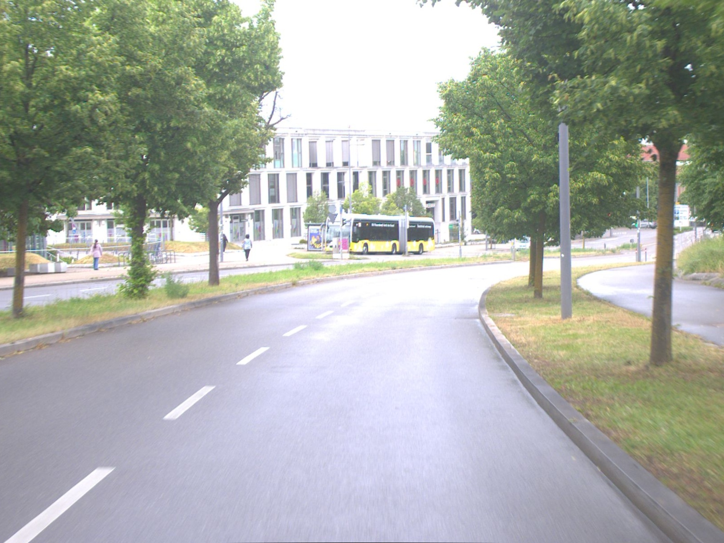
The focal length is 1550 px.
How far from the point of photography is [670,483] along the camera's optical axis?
8997mm

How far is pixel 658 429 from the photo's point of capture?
1180 cm

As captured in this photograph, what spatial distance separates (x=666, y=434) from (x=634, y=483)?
7.47 feet

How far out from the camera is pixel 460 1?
1639 cm

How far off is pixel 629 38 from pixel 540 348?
7626 millimetres

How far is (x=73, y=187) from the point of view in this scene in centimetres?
2498

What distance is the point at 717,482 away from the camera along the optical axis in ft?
29.6

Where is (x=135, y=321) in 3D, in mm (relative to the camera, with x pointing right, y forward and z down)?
(-4067, 27873, 888)

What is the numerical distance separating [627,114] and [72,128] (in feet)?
52.8

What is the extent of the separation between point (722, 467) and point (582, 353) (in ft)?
32.4

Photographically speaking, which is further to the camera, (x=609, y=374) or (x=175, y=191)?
(x=175, y=191)

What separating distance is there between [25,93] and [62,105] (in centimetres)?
99

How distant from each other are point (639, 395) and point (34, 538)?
7.66 metres

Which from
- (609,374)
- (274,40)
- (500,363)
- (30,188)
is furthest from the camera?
(274,40)

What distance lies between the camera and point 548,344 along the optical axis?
21.5 m

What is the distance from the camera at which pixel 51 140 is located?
2509 centimetres

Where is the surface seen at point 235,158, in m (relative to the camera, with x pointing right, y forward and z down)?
(-3.59, 43.95, -3.18)

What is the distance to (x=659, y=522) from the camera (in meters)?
8.45

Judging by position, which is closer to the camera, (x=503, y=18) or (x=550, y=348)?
(x=503, y=18)

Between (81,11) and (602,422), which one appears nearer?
(602,422)

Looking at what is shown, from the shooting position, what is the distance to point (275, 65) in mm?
34656

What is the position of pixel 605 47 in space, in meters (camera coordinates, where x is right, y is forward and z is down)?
(2.27, 14.46, -2.07)

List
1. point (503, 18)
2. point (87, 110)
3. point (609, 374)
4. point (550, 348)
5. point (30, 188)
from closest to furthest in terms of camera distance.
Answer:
point (609, 374), point (503, 18), point (550, 348), point (87, 110), point (30, 188)
